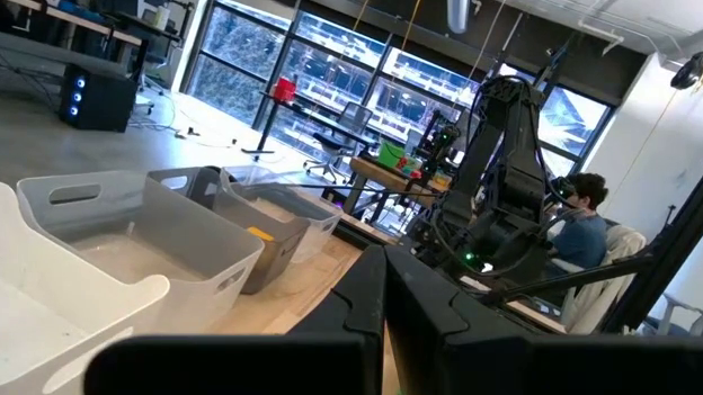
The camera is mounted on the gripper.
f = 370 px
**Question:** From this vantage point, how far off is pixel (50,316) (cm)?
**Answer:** The camera is 29.8 centimeters from pixel (50,316).

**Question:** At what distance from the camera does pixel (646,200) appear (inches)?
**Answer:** I'd estimate 137.3 inches.

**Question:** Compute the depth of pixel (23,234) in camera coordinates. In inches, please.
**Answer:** Looks like 11.8 inches.

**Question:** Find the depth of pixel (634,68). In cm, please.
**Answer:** It's about 347.0 centimeters away.

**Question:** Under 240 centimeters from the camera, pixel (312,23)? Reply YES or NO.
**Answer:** NO

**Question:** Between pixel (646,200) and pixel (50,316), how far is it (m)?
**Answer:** Looks like 4.458 meters.

